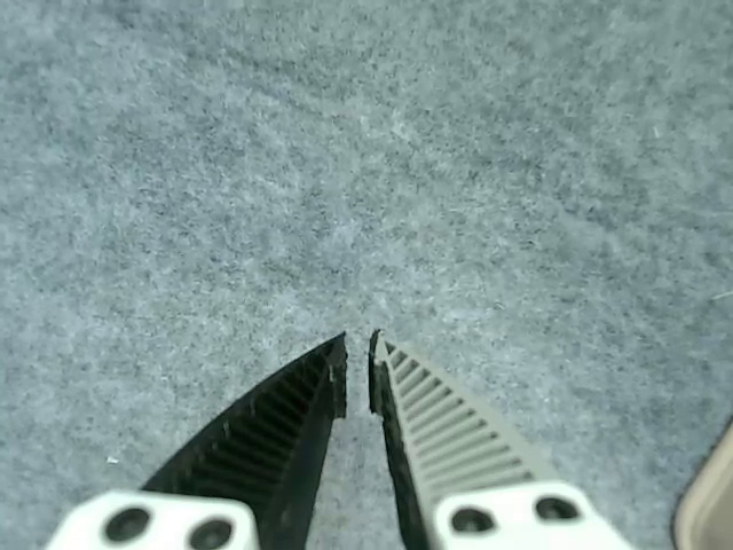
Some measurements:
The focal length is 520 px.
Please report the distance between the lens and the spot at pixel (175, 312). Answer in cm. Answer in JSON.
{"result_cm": 14.5}
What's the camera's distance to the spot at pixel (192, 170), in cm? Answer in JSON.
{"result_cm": 14.1}
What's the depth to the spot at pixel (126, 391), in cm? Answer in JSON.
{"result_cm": 14.8}
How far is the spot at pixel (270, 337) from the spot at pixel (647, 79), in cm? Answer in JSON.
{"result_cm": 12.1}
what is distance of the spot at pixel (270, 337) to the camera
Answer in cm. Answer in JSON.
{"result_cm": 14.4}
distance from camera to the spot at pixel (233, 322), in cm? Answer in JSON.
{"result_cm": 14.5}
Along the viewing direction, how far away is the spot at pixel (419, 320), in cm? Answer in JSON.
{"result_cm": 14.2}
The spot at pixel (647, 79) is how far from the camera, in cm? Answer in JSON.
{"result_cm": 13.4}
